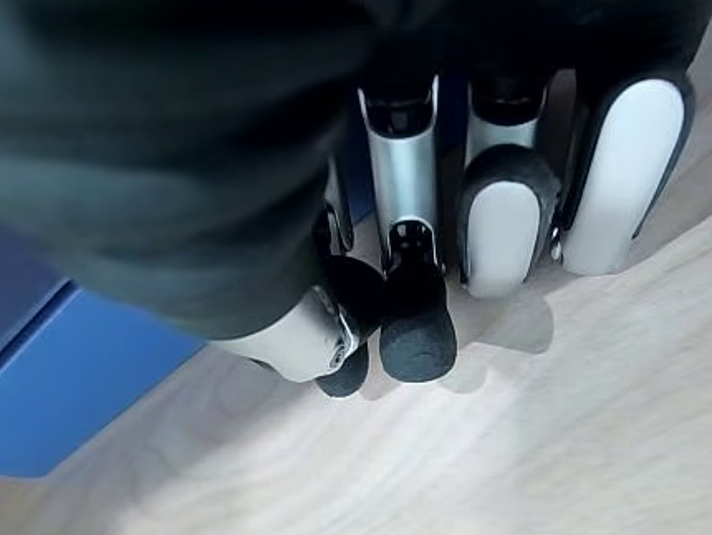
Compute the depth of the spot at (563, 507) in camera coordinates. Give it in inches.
around 4.5 in

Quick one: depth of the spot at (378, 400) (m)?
around 0.158 m

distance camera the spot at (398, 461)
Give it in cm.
around 14.7 cm

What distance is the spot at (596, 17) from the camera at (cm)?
around 7.9 cm

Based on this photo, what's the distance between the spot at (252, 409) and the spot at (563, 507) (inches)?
around 4.7 in

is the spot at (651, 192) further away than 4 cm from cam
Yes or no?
yes

